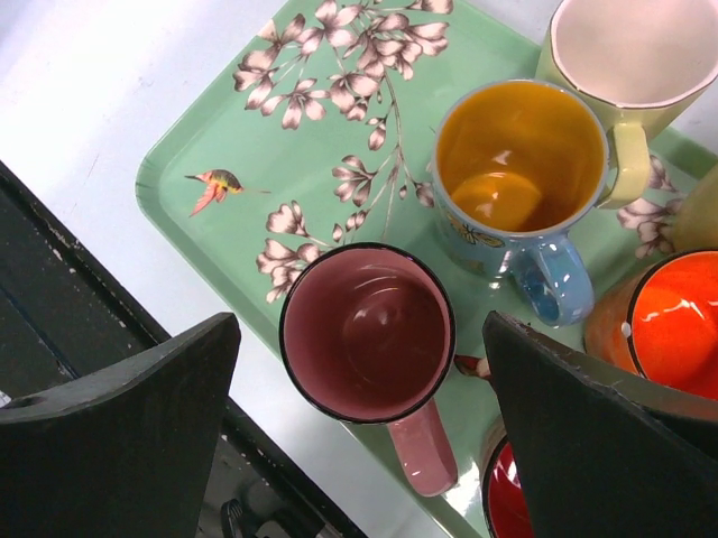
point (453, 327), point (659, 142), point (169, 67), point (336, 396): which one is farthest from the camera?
point (169, 67)

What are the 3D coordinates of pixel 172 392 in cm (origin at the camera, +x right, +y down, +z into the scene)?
(-4.3, 2.7, 9.9)

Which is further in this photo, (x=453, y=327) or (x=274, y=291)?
(x=274, y=291)

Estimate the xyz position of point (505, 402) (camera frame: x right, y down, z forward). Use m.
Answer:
(0.042, 0.039, 0.130)

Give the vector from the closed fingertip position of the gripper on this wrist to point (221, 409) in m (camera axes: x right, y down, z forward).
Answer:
(-0.042, 0.025, -0.017)

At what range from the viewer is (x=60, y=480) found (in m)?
0.064

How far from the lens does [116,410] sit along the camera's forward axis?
0.077 meters

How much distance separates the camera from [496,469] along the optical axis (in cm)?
22.9

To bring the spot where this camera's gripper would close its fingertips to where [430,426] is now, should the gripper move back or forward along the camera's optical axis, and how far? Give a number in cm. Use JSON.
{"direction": "forward", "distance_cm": 5.7}

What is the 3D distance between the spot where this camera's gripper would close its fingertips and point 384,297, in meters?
0.168

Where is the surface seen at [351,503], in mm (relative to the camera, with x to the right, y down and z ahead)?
(-9, 166, 311)

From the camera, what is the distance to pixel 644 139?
0.719ft

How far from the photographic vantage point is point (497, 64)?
0.351 metres

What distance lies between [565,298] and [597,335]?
0.231ft

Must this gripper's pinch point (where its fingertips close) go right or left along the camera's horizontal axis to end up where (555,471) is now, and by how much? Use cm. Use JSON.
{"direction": "right", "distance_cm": 4.4}

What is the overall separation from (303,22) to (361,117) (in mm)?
115

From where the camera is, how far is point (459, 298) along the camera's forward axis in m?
0.320

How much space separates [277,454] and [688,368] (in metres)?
0.291

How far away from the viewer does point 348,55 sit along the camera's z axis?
1.245ft

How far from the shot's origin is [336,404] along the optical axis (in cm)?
22.1

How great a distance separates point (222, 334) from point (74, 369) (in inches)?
12.83

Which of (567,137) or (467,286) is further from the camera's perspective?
(467,286)

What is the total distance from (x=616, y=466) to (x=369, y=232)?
0.280 meters

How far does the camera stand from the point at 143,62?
0.430 m

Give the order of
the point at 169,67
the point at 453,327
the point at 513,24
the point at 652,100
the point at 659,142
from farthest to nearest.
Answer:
the point at 169,67
the point at 513,24
the point at 659,142
the point at 652,100
the point at 453,327

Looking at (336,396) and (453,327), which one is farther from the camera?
(336,396)
